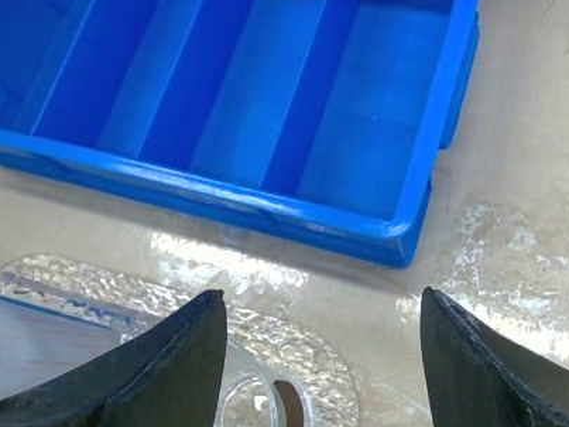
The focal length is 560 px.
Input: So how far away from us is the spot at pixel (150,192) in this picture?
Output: Looks like 37.6 cm.
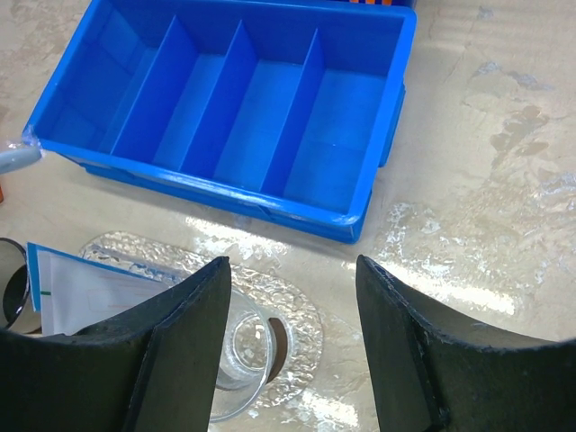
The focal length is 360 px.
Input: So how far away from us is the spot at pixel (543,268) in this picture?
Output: Looks like 29.6 cm.
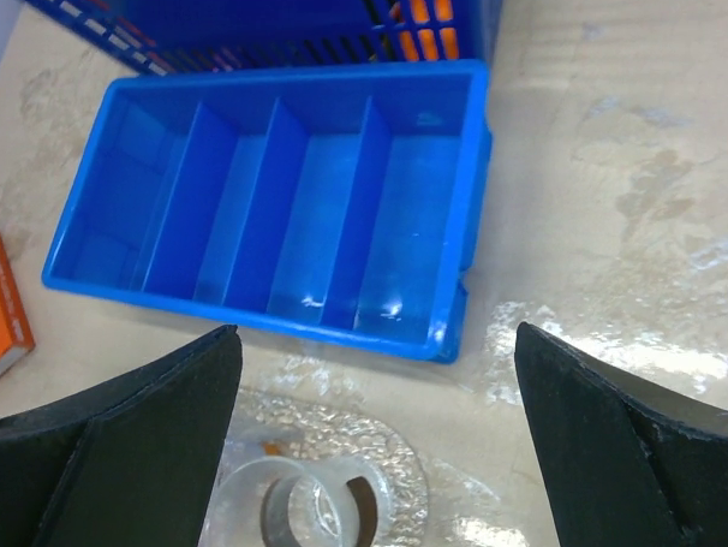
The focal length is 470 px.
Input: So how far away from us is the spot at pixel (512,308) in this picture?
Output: Looks like 34.0 cm.
